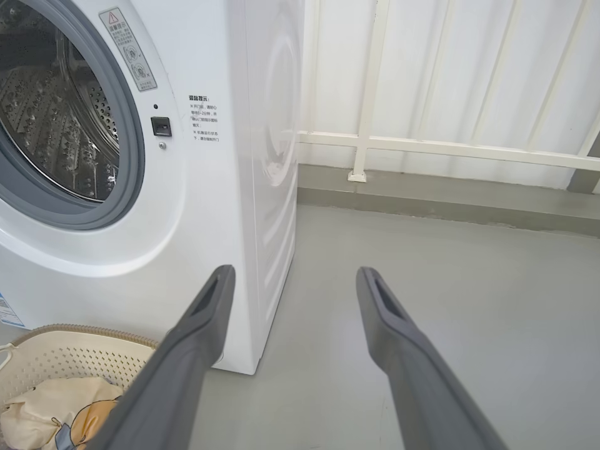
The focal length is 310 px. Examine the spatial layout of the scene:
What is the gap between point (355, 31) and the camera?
0.978m

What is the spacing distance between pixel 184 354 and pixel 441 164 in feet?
4.305

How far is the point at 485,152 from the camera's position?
1056mm

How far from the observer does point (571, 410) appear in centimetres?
53.2

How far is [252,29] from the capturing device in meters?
0.319

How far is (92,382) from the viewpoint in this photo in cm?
47.4

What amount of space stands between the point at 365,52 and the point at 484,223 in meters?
0.698

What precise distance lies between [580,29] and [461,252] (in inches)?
26.98

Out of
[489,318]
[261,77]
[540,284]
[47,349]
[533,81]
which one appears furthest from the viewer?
[533,81]

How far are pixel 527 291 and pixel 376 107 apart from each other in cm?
71.2

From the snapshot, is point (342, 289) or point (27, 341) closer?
point (27, 341)

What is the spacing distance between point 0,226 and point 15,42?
0.283 m

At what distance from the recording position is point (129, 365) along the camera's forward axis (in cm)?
49.4

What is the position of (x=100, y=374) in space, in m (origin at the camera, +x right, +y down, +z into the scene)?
(-0.337, 0.253, 0.505)

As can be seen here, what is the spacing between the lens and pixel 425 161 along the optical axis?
1.233 m

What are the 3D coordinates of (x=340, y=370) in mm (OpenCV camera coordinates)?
(74, 271, 587)

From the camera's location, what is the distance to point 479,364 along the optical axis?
61.1cm

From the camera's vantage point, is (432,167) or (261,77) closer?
(261,77)

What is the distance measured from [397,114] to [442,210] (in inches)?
14.44

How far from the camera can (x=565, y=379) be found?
0.585m

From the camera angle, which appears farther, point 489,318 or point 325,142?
point 325,142

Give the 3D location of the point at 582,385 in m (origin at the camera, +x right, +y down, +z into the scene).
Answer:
(0.517, 0.295, 0.574)

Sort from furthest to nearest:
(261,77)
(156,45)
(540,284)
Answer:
(540,284), (261,77), (156,45)
